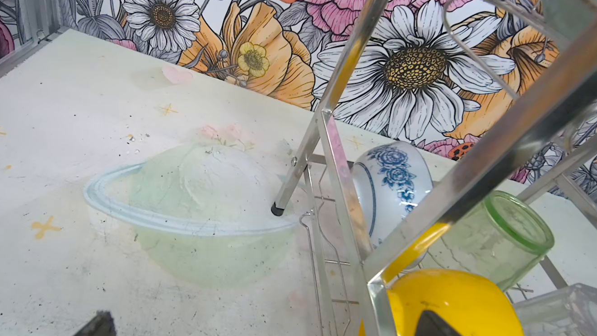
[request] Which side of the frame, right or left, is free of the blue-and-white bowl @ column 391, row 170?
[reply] Left.
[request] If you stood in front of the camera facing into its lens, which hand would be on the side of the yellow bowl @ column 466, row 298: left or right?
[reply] Left.
